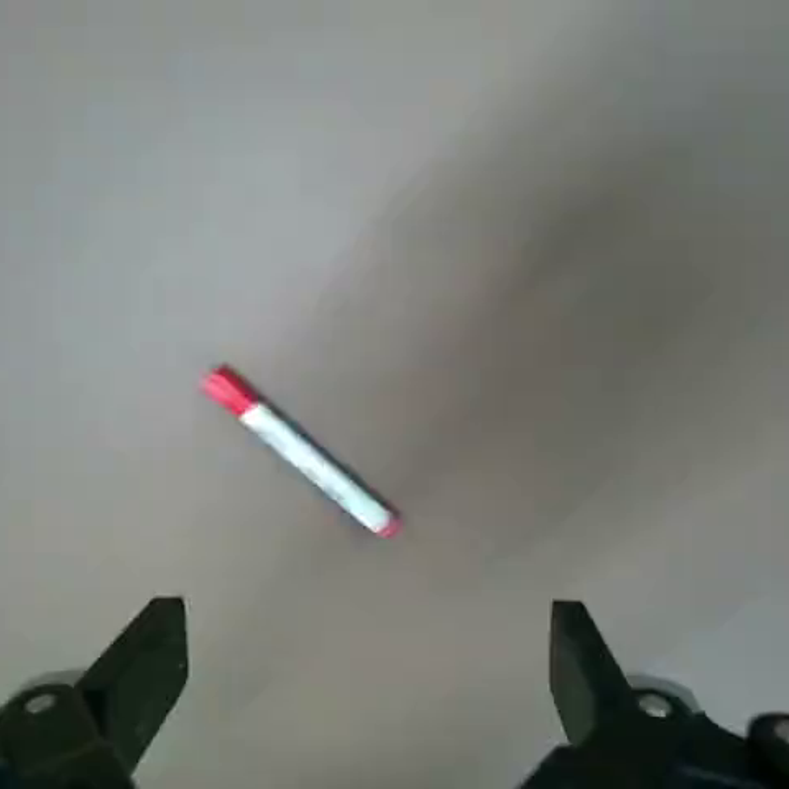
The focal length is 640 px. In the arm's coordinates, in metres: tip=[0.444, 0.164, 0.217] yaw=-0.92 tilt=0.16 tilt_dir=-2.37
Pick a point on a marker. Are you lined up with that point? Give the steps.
Marker: pixel (222, 385)
Going straight down, the gripper lands at: (389, 383)
Offset right in the picture ≈ -0.095 m
Offset up in the picture ≈ 0.002 m
Picture right, in the arm's axes = (cos(yaw), sin(yaw)) = (cos(-0.92), sin(-0.92)) = (0.606, -0.796)
Picture up, in the arm's axes = (-sin(yaw), cos(yaw)) = (0.796, 0.606)
Move = offset right * picture right + offset up * picture up = -0.095 * (0.606, -0.796) + 0.002 * (0.796, 0.606) = (-0.056, 0.077) m
Target = tip + move = (0.444, 0.164) + (-0.056, 0.077) = (0.388, 0.241) m
Length of the move = sqrt((-0.056)^2 + 0.077^2) = 0.095 m
Lined up (within 0.02 m)? 0.095 >= 0.02, so no
